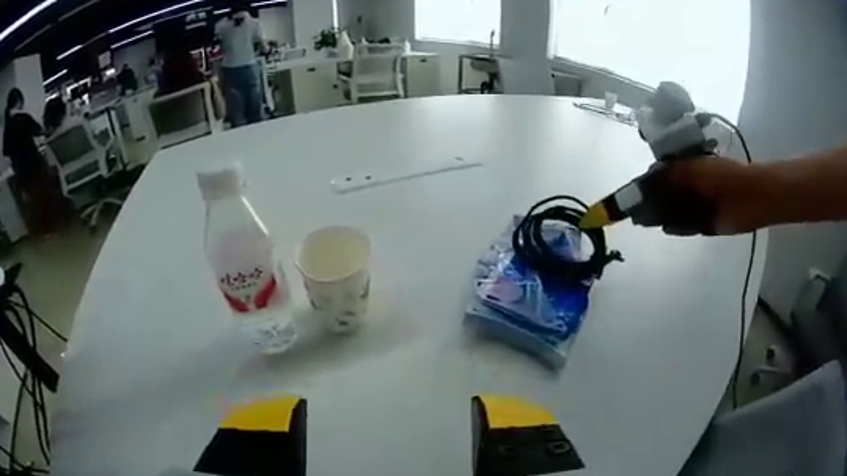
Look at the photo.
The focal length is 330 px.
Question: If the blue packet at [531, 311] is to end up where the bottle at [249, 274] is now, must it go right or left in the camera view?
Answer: left

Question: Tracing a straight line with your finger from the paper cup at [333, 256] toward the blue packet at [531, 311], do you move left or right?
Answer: right

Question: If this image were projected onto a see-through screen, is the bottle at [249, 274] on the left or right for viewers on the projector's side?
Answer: left

